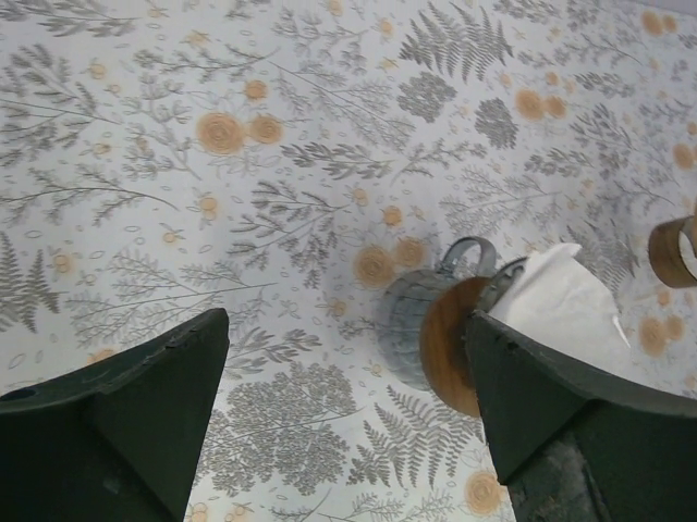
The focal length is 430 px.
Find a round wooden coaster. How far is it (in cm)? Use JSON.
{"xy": [443, 359], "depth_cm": 28.8}
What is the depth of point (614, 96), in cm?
55.4
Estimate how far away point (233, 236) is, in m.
0.362
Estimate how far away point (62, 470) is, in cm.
6.4
